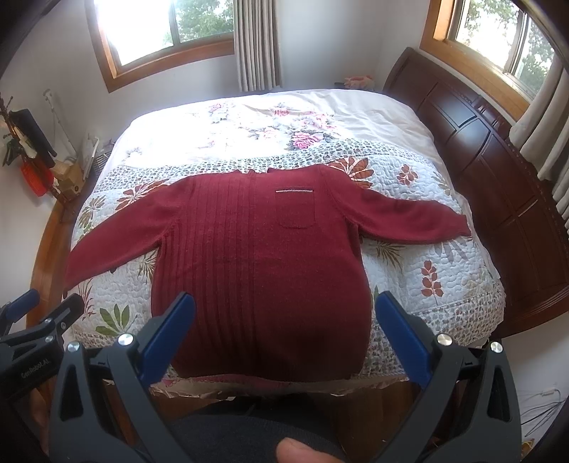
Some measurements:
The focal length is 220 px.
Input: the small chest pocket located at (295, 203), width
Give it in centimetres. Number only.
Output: 8.6
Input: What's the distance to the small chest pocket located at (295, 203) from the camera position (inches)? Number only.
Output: 19.2
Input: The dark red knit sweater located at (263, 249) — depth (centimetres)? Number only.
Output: 43.0
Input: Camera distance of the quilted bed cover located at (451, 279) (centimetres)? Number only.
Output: 43.5
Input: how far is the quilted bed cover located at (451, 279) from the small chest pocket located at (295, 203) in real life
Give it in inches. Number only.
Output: 17.6
